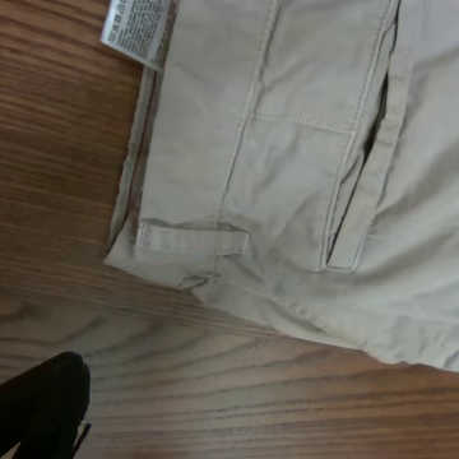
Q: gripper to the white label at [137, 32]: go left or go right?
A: left
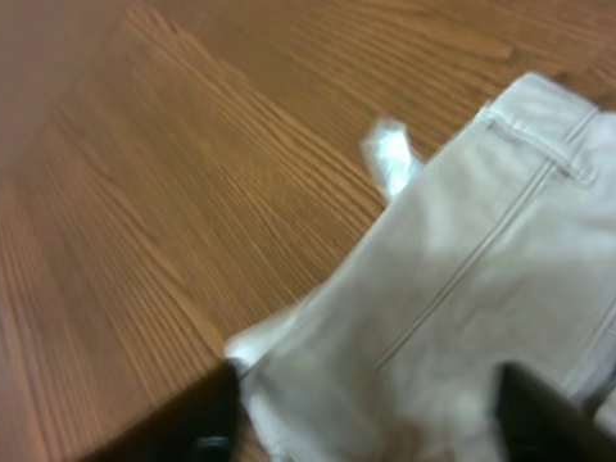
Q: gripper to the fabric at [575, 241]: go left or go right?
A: right
